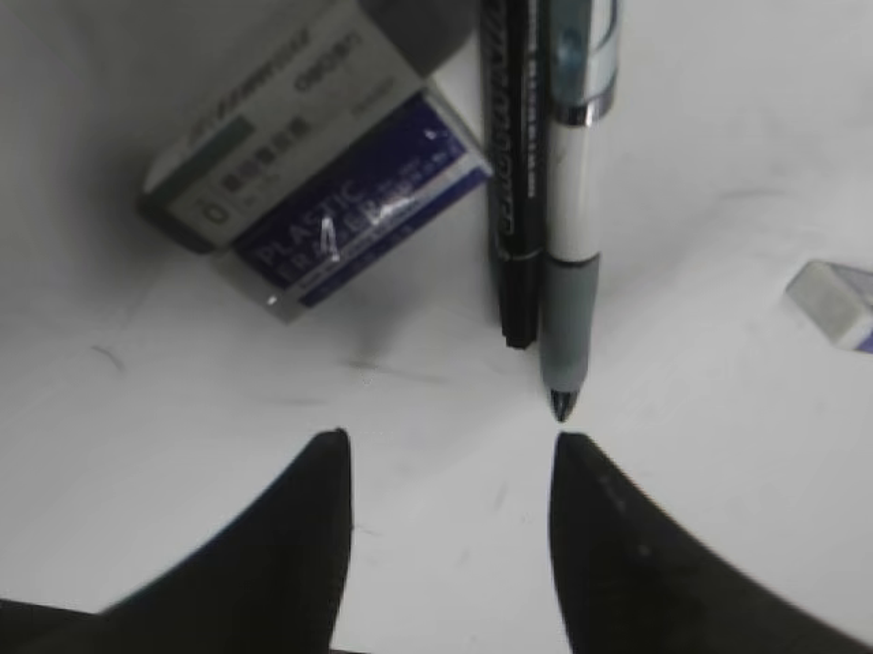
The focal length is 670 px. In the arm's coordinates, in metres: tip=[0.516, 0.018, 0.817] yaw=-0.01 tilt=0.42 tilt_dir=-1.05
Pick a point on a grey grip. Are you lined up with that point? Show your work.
Grey grip: at (569, 316)
Going straight down, the gripper lands at: (408, 334)
Gap right in the image ≈ 0.034 m
Gap up in the image ≈ 0.006 m
Image right, in the arm's axes = (cos(yaw), sin(yaw)) = (cos(-0.01), sin(-0.01)) = (1.000, -0.010)
Image up, in the arm's axes = (-sin(yaw), cos(yaw)) = (0.010, 1.000)
Move = gap right × image right + gap up × image up = 0.034 × (1.000, -0.010) + 0.006 × (0.010, 1.000) = (0.034, 0.006) m
Goal = tip + move = (0.516, 0.018) + (0.034, 0.006) = (0.550, 0.024) m
Distance to move = √(0.034² + 0.006²) = 0.035 m
Lined up (within 0.02 m)? 0.035 ≥ 0.02, so no
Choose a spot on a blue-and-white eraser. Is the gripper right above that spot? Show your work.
Blue-and-white eraser: at (319, 220)
Going straight down, the gripper lands at: (408, 334)
Gap right in the image ≈ -0.016 m
Gap up in the image ≈ 0.040 m
Image right, in the arm's axes = (cos(yaw), sin(yaw)) = (cos(-0.01), sin(-0.01)) = (1.000, -0.010)
Image up, in the arm's axes = (-sin(yaw), cos(yaw)) = (0.010, 1.000)
Move = gap right × image right + gap up × image up = -0.016 × (1.000, -0.010) + 0.040 × (0.010, 1.000) = (-0.016, 0.040) m
Goal = tip + move = (0.516, 0.018) + (-0.016, 0.040) = (0.500, 0.058) m
Distance to move = √((-0.016)² + 0.040²) = 0.043 m
Lined up (within 0.02 m)? 0.043 ≥ 0.02, so no
